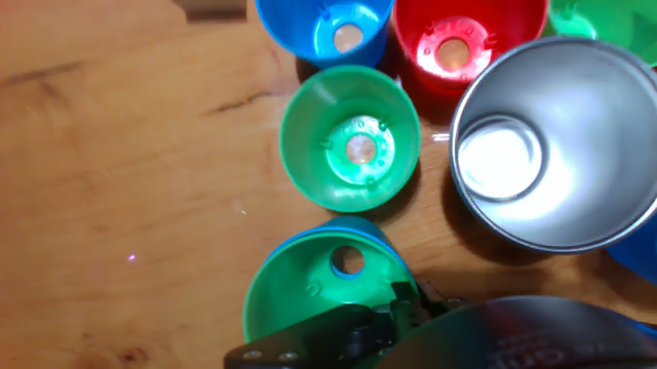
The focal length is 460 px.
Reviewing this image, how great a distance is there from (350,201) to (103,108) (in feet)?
0.699

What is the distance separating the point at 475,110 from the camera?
30.9 centimetres

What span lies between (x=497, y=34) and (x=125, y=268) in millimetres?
324

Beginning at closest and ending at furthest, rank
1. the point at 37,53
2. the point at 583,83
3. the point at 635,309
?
the point at 583,83 → the point at 635,309 → the point at 37,53

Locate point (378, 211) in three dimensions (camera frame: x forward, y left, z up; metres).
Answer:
(0.342, -0.032, -0.019)

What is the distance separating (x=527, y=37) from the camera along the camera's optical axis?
262 mm

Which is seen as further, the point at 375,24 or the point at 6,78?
the point at 6,78

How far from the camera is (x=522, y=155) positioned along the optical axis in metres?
0.324

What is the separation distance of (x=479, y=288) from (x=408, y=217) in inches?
2.82

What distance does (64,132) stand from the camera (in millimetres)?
367

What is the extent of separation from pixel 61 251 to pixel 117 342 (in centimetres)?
8.6

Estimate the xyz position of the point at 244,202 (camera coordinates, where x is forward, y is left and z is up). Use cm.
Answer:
(35.2, 6.9, -1.2)

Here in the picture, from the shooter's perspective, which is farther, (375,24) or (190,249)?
(190,249)

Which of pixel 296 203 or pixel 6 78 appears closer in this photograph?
pixel 296 203

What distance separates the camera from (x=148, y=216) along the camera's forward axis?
0.362 m

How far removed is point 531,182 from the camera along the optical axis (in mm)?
323

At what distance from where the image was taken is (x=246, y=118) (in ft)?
1.145

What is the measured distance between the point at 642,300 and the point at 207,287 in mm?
312

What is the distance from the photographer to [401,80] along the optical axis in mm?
336

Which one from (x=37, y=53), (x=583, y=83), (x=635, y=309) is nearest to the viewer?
(x=583, y=83)

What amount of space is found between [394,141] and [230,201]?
0.432 feet

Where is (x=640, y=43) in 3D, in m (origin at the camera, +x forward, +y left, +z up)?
(0.270, -0.177, 0.083)

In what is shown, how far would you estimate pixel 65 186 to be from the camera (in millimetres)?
369
